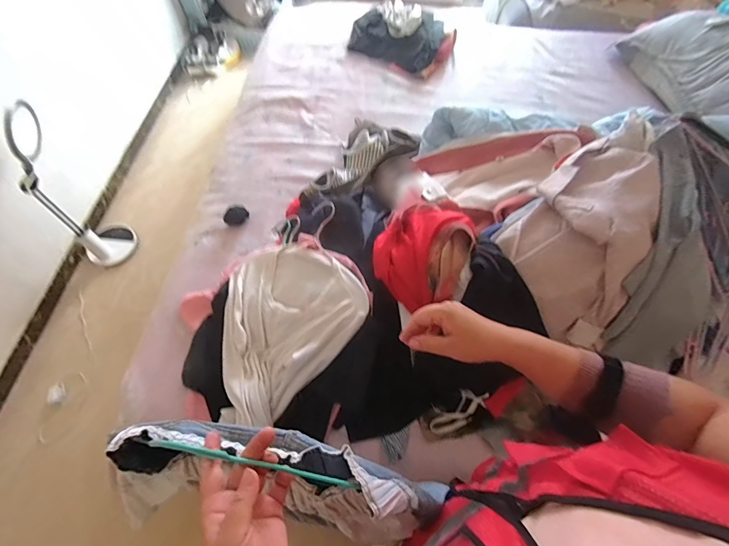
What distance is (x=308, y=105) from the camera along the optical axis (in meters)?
1.375

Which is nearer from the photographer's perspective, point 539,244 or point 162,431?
point 162,431

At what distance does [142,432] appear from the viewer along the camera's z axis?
438 millimetres

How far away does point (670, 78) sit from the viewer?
135.6cm

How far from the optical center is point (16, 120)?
3.859ft

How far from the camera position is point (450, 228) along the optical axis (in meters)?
0.766

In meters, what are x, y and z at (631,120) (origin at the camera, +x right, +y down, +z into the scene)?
(0.576, -0.330, 0.817)

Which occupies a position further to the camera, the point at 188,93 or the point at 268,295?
the point at 188,93

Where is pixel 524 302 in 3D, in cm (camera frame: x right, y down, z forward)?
(32.0, 5.9, 75.5)

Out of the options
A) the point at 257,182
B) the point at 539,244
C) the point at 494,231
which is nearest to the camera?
the point at 539,244

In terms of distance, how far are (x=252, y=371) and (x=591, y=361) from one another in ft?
2.276

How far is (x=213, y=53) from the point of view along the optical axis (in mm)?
2073

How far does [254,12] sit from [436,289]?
2106mm

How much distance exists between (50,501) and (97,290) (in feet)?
2.465

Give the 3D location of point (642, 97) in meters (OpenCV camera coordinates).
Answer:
(1.001, -0.633, 1.363)

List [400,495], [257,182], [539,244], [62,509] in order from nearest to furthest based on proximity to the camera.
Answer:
[400,495] < [539,244] < [257,182] < [62,509]

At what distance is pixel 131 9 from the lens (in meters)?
1.700

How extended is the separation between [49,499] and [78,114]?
55.61 inches

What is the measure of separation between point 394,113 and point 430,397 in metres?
1.037

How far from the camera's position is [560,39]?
1.574 metres

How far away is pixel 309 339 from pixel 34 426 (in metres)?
1.119

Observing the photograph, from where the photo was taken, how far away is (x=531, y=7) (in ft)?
5.649

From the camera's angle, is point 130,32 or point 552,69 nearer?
point 552,69
